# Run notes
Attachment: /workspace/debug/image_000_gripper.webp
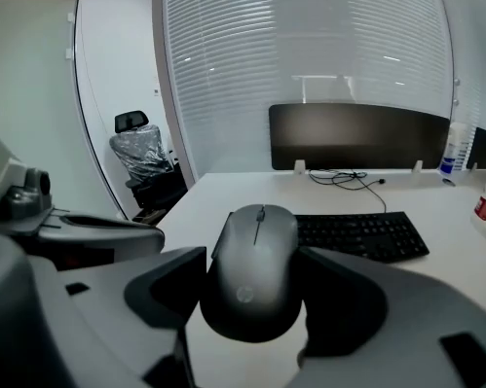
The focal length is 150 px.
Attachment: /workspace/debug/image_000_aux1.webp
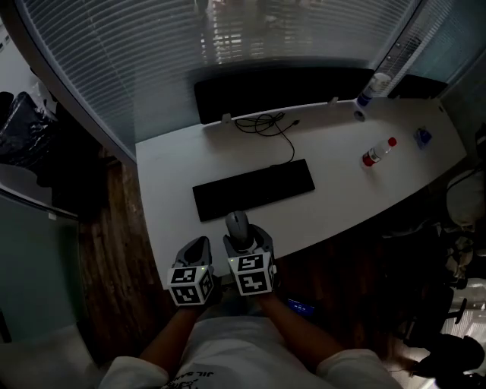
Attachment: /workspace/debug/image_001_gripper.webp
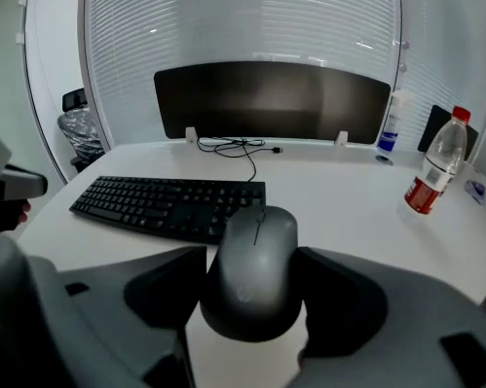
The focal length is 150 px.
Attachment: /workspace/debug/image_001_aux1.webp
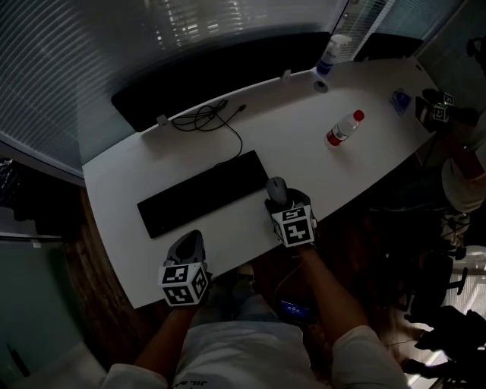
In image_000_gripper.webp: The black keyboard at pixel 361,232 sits 25 centimeters from the camera.
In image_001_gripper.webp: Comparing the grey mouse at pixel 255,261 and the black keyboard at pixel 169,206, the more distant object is the black keyboard.
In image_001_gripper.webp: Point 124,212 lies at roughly 23 centimeters from the camera.
